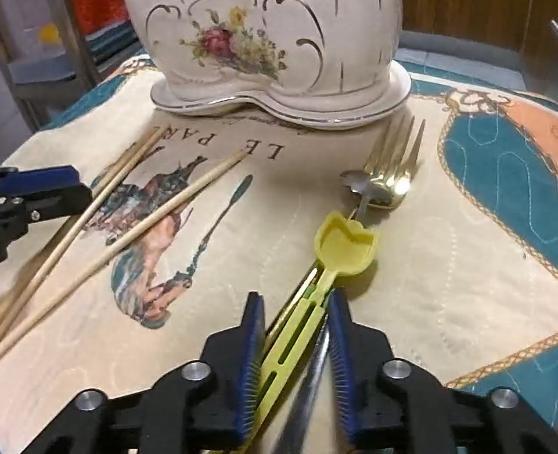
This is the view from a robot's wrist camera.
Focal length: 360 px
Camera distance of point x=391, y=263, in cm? 14.6 cm
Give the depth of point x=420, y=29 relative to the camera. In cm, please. 130.2 cm
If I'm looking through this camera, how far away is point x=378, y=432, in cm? 6.4 cm
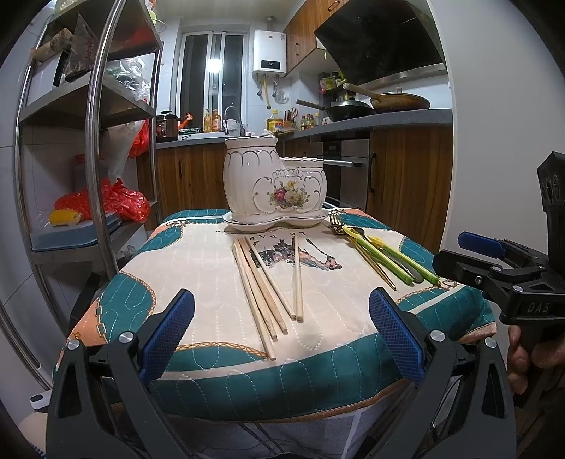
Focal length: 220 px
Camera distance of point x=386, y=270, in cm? 23.1 cm
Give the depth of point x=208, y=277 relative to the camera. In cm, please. 21.9 cm
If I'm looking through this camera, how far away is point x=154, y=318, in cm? 7.9 cm
